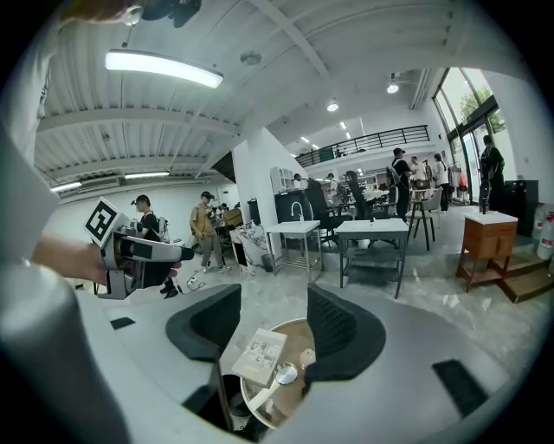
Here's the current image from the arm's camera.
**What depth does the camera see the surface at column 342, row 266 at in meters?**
1.40 meters

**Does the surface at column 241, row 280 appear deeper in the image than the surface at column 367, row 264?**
yep

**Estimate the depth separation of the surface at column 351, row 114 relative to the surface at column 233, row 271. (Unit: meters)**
2.76 meters

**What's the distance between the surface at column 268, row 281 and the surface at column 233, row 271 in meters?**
0.91 meters

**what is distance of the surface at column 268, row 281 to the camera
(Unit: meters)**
1.98 meters

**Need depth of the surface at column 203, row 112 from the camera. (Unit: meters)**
1.75 meters

